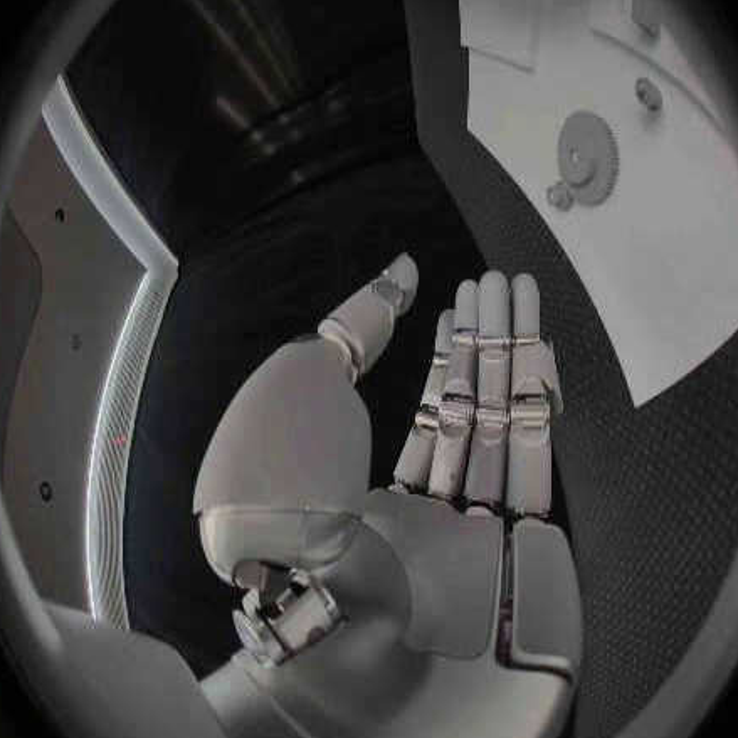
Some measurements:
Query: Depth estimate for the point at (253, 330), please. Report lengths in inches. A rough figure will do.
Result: That's 35 in.
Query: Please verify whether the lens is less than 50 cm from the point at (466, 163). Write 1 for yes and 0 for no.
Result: 1
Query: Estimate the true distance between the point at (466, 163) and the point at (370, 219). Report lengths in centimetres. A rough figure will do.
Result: About 71 cm.
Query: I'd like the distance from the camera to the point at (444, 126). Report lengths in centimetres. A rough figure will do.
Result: 34 cm, roughly.
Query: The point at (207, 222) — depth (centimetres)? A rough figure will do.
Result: Its depth is about 109 cm.
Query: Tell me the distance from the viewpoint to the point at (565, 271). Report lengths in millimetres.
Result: 164 mm, roughly.
